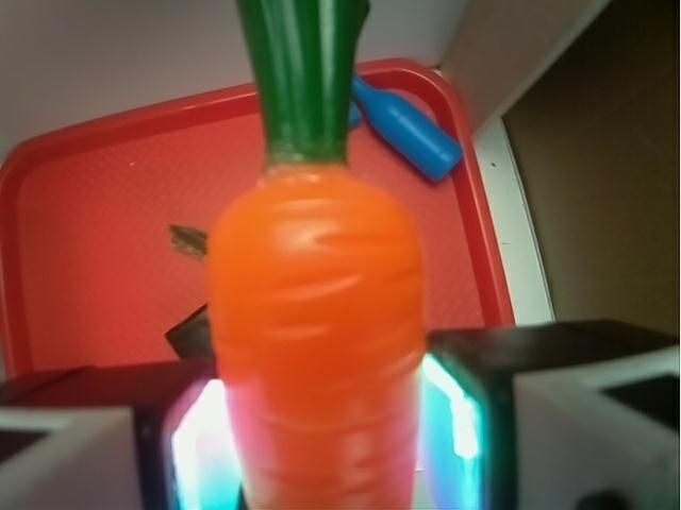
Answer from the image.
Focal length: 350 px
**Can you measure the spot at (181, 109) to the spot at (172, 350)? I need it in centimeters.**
19.0

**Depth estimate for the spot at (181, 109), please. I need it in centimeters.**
27.3

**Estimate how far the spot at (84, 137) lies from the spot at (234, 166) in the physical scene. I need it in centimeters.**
12.8

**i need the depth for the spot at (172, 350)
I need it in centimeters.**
27.0

